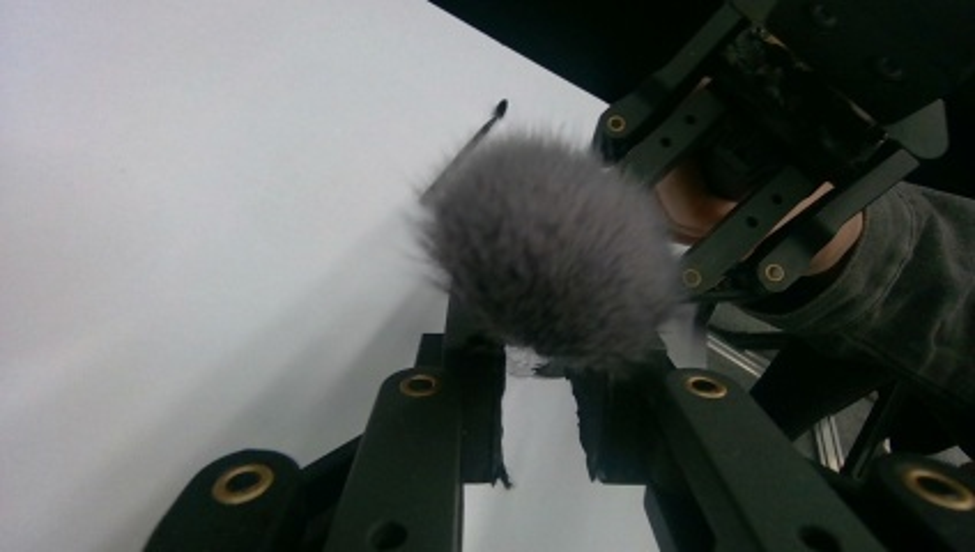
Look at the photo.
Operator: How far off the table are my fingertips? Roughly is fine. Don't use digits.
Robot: ten centimetres
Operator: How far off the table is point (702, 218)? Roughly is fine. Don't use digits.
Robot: ten centimetres
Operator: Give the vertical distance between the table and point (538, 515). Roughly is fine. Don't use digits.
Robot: zero centimetres
